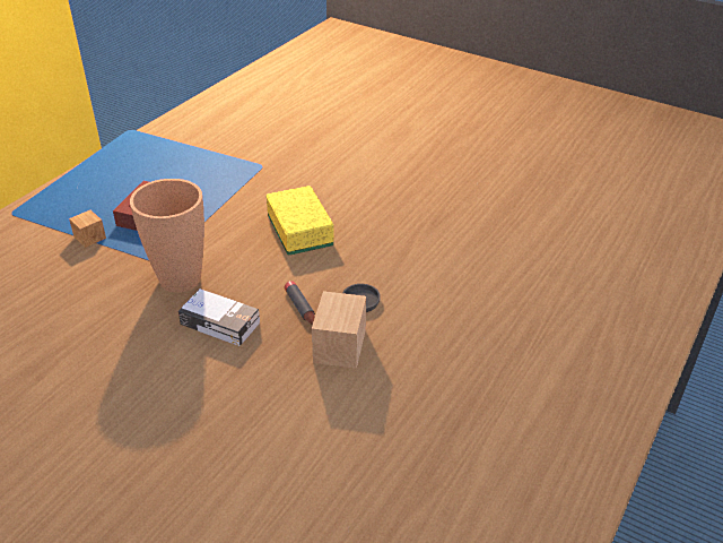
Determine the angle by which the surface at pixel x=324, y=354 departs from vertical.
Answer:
0 degrees.
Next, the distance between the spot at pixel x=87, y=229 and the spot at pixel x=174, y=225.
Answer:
22 cm.
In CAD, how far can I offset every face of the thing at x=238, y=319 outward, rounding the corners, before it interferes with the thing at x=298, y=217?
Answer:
14 cm.
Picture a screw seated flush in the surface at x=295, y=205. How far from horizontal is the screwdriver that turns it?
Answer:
90 degrees.
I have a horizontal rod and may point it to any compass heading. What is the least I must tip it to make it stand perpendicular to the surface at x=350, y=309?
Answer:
90 degrees.
